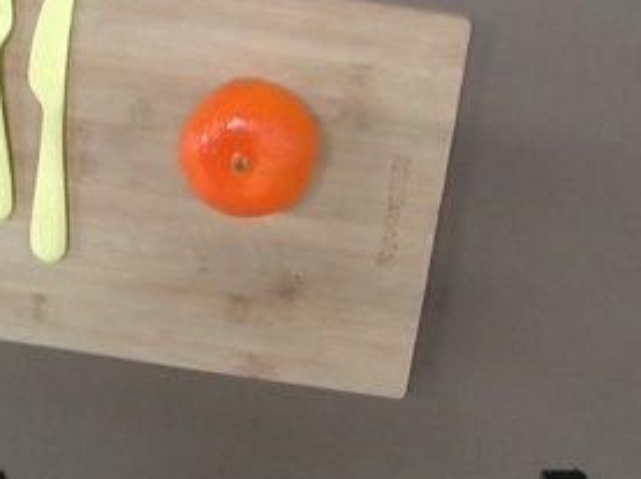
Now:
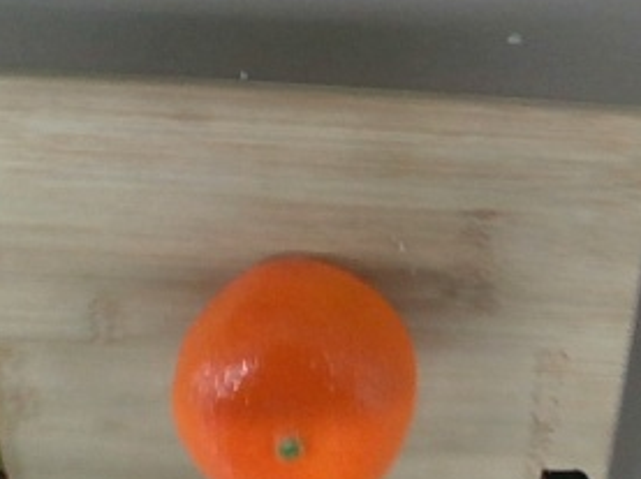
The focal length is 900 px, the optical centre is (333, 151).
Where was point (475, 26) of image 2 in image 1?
out of view
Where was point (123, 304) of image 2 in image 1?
[153, 105]
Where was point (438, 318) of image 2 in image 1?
[336, 130]
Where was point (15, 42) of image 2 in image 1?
out of view
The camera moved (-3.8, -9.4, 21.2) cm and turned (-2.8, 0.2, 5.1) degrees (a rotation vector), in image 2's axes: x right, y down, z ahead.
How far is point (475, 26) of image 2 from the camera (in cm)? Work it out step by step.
Same point in image 1: out of view, so can't triangulate
Depth by eye ~ 29.0 cm
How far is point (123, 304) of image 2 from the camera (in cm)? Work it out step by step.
Same point in image 1: (153, 105)
Lens distortion: small
Corrected for the turn = (153, 105) rotated by (2.8, -0.2, -5.1) degrees = (144, 77)
Parallax in y = 77 - 304 = -227 px
Pixels from centre = 77 - 151 = -74 px
Depth = (focal length * move down - pixels from centre * move ahead) / parallax = (900 * (-9.4) - (-74) * 21.2) / (-227) = (-8460 - (-1568.8)) / (-227) = -6891.2 / (-227) = 30.4 cm
